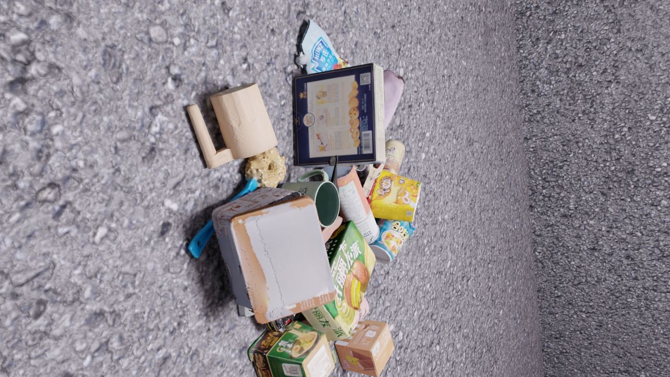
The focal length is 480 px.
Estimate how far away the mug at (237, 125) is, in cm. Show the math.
Edge pixels: (196, 137), (267, 112)
Real size across the view: about 12.1 cm
Apparent size = sqrt((267 - 196)^2 + (137 - 112)^2) = 75 px
Distance from the camera = focal length * real size / apparent size = 480 * 12.1 / 75 = 77.4 cm
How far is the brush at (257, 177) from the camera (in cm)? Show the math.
Edge pixels: (187, 247), (285, 158)
Real size across the view: about 22.2 cm
Apparent size = sqrt((285 - 187)^2 + (247 - 158)^2) = 132 px
Distance from the camera = focal length * real size / apparent size = 480 * 22.2 / 132 = 80.7 cm
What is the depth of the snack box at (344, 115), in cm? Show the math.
Edge pixels: (341, 68), (341, 164)
Real size across the view: about 18.4 cm
Apparent size = 164 - 68 = 96 px
Distance from the camera = focal length * real size / apparent size = 480 * 18.4 / 96 = 92.0 cm
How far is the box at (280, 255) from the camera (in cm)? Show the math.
Edge pixels: (256, 190), (293, 314)
Real size across the view: about 20.3 cm
Apparent size = sqrt((293 - 256)^2 + (314 - 190)^2) = 129 px
Distance from the camera = focal length * real size / apparent size = 480 * 20.3 / 129 = 75.5 cm
